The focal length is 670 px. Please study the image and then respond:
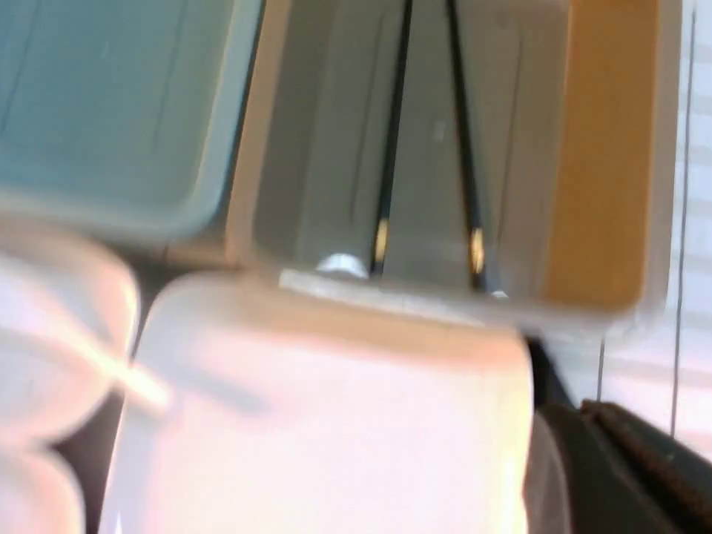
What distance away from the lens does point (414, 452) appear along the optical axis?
0.405m

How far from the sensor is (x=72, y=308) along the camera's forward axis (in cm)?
41.1

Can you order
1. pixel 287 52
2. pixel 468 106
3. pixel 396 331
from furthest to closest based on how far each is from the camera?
pixel 468 106 > pixel 396 331 > pixel 287 52

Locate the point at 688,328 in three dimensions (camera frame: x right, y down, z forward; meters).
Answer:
(0.212, 0.039, 0.439)

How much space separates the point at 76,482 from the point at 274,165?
0.711 feet

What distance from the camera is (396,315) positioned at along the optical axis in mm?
408

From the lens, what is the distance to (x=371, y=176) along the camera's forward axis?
0.446 metres

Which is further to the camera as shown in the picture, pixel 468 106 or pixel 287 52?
pixel 468 106

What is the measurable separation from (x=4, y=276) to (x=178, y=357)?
0.119 metres

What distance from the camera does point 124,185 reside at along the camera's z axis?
0.431 metres

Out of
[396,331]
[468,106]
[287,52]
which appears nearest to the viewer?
[287,52]

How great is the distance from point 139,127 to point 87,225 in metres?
0.124

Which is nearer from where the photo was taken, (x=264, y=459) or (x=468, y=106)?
(x=264, y=459)

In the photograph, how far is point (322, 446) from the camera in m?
0.403

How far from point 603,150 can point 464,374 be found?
16.0cm

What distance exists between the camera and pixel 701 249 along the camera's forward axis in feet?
1.482

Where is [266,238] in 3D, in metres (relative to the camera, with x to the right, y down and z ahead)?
(-0.047, -0.015, 0.352)

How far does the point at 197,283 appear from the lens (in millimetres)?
397

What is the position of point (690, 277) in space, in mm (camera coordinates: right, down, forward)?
(217, 7, 447)

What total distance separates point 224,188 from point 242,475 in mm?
171

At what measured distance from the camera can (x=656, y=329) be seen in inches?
17.22

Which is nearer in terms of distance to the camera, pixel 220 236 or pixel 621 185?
pixel 621 185

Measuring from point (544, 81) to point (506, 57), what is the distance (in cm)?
3.1
